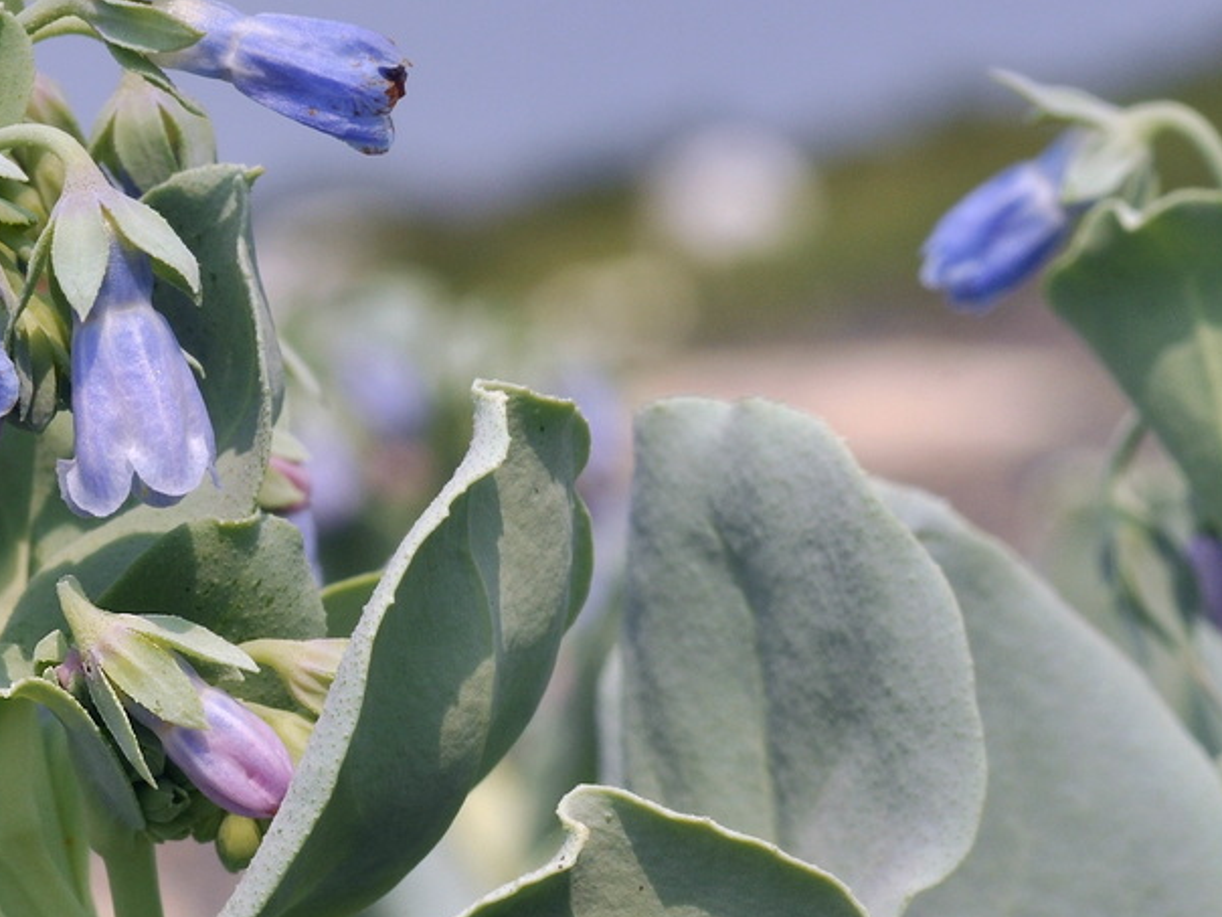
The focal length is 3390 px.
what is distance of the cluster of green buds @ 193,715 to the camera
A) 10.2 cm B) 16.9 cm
B)
